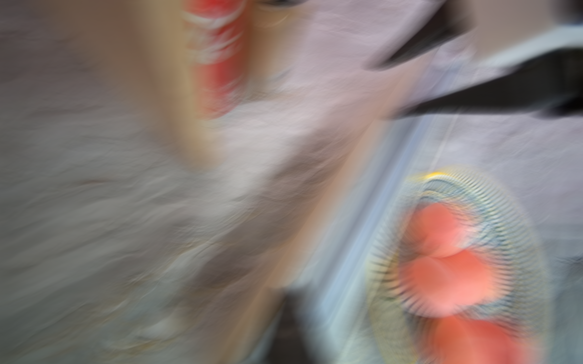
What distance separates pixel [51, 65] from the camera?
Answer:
Roughly 16.2 cm from the viewpoint.
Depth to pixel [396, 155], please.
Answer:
16.0 cm.
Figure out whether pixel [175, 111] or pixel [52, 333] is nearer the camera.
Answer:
Pixel [175, 111] is closer.
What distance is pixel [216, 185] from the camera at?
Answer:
Estimated at 18.1 cm.
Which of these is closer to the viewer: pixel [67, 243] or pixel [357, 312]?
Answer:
Pixel [67, 243] is the nearer one.
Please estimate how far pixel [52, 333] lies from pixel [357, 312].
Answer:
Straight line: 23.0 cm.
